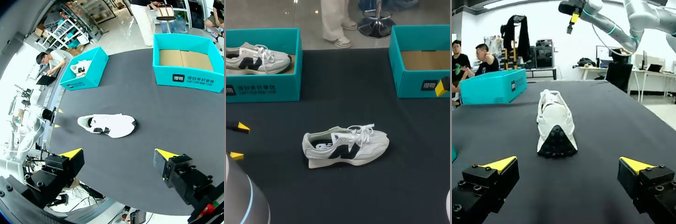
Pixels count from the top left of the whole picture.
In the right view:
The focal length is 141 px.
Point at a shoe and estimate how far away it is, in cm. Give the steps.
Position in the image: (555, 123)
Endpoints: (537, 123), (574, 122)
Size in the image = √((574 − 537)² + (123 − 122)²) = 37 px
Physical size ≈ 7.9 cm
Distance = focal length × physical size ÷ size in the image = 141 × 7.9 ÷ 37 = 30.1 cm
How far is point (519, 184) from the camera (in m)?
0.218
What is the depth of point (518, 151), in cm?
31.1
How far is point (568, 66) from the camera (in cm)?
331.4
